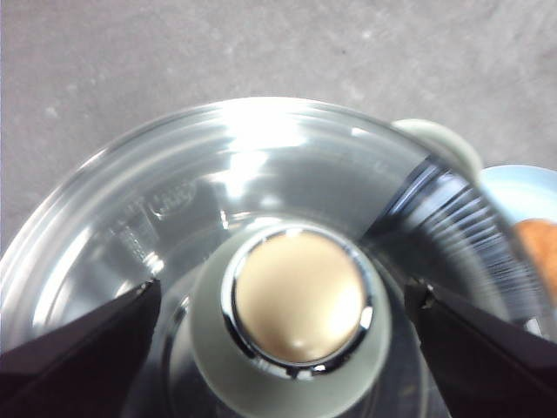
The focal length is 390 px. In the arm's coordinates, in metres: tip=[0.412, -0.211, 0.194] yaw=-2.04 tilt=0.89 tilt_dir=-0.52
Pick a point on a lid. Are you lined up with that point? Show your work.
Lid: at (210, 173)
Where the gripper would land if lowered vertically: (284, 289)
Error right in the picture ~ -0.037 m
Error up in the picture ~ 0.079 m
Picture right, in the arm's axes = (cos(yaw), sin(yaw)) = (cos(-2.04), sin(-2.04)) = (-0.452, -0.892)
Picture up, in the arm's axes = (-sin(yaw), cos(yaw)) = (0.892, -0.452)
Move = error right * picture right + error up * picture up = -0.037 * (-0.452, -0.892) + 0.079 * (0.892, -0.452) = (0.087, -0.003) m
Target = tip + move = (0.412, -0.211) + (0.087, -0.003) = (0.499, -0.214) m
Distance to move = sqrt(0.087**2 + (-0.003)**2) = 0.087 m
Lined up (within 0.02 m)? 0.087 >= 0.02, so no
